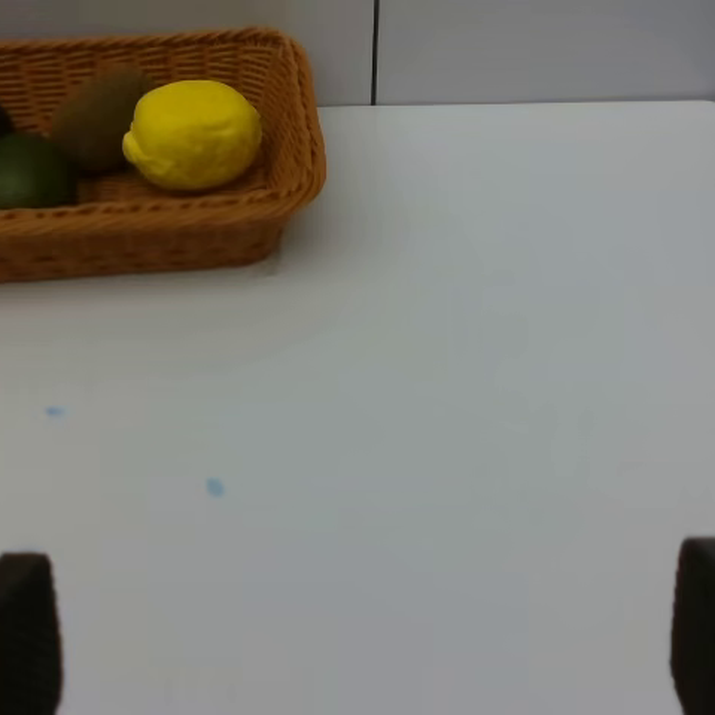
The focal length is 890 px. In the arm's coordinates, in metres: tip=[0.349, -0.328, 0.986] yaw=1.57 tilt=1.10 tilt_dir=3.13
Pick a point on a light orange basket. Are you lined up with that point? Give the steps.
Light orange basket: at (85, 240)
Going straight down, the gripper lands: below the image
Gap right in the image ≈ -0.137 m
Gap up in the image ≈ 0.326 m
Image right, in the arm's axes = (cos(yaw), sin(yaw)) = (cos(1.57), sin(1.57)) = (0.001, 1.000)
Image up, in the arm's axes = (-sin(yaw), cos(yaw)) = (-1.000, 0.001)
Move = gap right * image right + gap up * image up = -0.137 * (0.001, 1.000) + 0.326 * (-1.000, 0.001) = (-0.326, -0.137) m
New position = tip + move = (0.349, -0.328) + (-0.326, -0.137) = (0.023, -0.465) m
Distance to move = sqrt((-0.326)^2 + (-0.137)^2) = 0.354 m
Lined up (within 0.02 m)? 0.354 >= 0.02, so no
